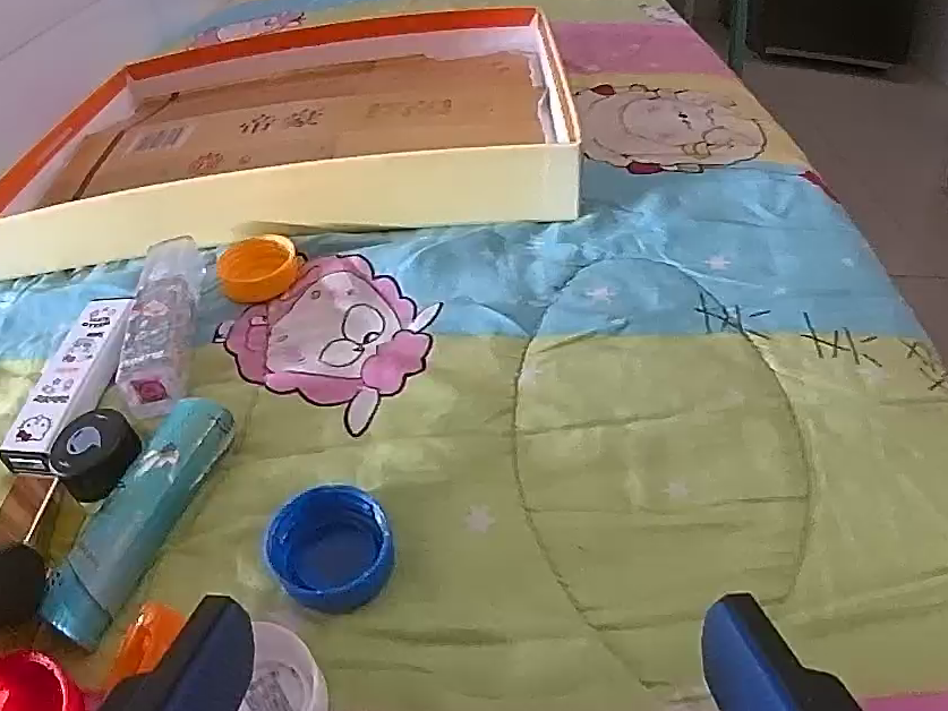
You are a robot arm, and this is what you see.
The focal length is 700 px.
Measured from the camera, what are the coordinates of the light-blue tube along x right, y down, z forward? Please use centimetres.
(-9.6, 3.5, 16.1)
